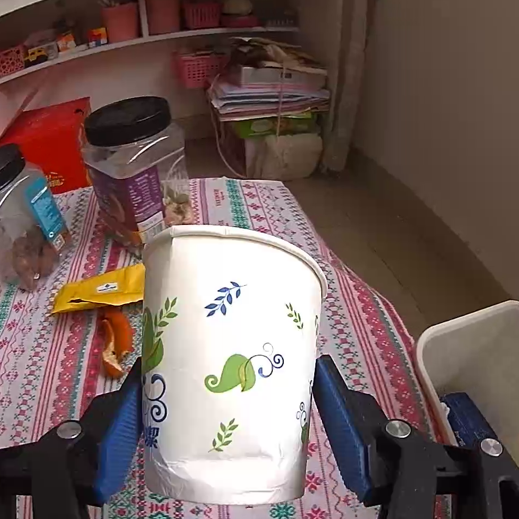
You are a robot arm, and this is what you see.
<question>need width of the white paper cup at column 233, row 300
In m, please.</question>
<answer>0.053 m</answer>
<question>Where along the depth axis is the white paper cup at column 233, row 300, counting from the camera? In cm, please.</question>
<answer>9.4 cm</answer>
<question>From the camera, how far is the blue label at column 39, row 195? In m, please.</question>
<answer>0.325 m</answer>
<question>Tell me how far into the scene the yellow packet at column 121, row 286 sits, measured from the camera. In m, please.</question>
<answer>0.348 m</answer>
